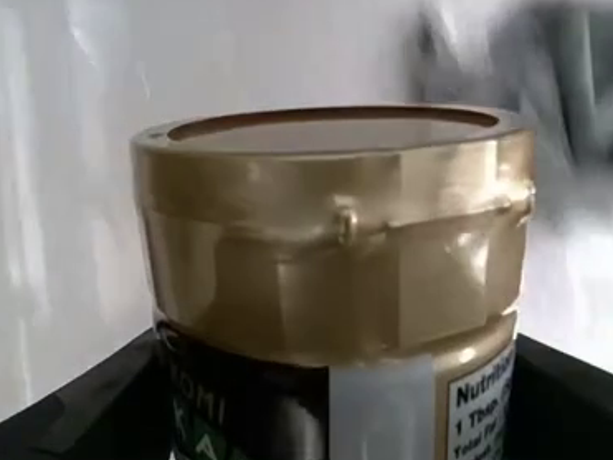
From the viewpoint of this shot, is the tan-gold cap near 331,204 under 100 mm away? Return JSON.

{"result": true}

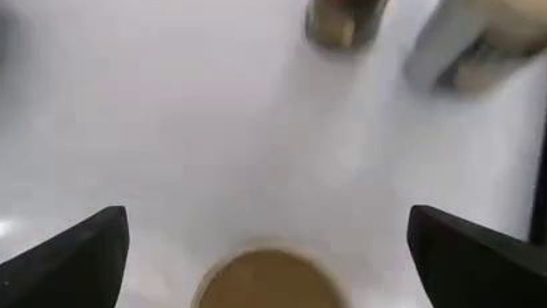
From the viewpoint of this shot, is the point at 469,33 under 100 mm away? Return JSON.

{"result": false}

